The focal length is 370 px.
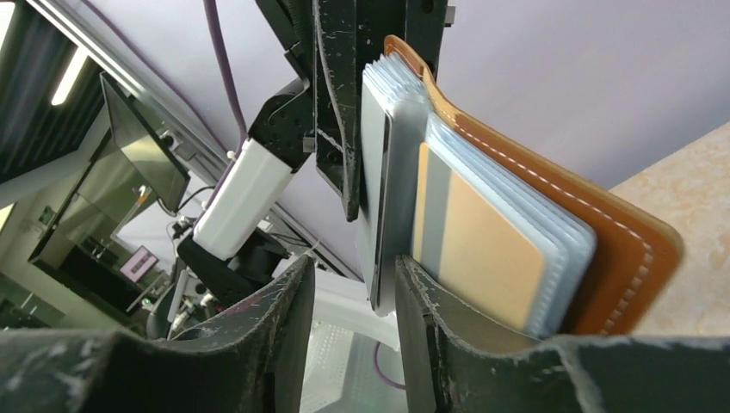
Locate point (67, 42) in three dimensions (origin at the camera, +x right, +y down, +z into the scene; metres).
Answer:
(-2.325, -1.300, 2.872)

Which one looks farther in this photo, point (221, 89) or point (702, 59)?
point (221, 89)

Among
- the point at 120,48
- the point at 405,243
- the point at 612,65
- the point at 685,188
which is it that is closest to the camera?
the point at 405,243

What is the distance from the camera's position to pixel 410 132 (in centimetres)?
12.7

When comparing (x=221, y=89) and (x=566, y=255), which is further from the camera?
(x=221, y=89)

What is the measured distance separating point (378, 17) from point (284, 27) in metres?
0.126

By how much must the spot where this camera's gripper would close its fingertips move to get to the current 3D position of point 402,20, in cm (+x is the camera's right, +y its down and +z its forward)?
(2.3, -11.9, 4.4)

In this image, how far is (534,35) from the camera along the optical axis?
55.0 centimetres

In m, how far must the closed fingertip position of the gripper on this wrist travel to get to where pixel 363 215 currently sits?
0.036

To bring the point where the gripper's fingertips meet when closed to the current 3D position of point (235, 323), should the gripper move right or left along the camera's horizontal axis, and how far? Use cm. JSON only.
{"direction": "left", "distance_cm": 2.4}

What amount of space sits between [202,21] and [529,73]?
1.810 feet

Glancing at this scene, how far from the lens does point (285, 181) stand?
0.366 meters

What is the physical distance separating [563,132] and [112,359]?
69.2 cm

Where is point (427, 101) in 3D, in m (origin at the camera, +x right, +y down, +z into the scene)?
(0.021, -0.035, 0.123)

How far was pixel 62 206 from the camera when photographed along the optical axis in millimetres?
4106

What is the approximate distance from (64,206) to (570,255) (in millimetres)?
5278

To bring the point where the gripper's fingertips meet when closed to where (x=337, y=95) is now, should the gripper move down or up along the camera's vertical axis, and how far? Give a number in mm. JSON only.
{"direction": "up", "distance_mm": 77}

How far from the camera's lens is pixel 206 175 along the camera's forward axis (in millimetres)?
771

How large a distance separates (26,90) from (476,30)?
3785 mm

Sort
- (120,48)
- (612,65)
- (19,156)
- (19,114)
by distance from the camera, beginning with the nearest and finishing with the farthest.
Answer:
1. (612,65)
2. (120,48)
3. (19,114)
4. (19,156)

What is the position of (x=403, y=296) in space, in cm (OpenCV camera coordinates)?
(1.2, 2.7, 11.6)

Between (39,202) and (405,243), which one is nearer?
(405,243)

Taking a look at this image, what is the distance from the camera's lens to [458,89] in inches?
24.08

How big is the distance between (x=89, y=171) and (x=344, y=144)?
16.282ft

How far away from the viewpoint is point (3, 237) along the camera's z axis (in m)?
4.075

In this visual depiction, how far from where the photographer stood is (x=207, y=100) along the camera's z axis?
0.712 m

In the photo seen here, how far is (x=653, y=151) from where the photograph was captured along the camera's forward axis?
23.50 inches
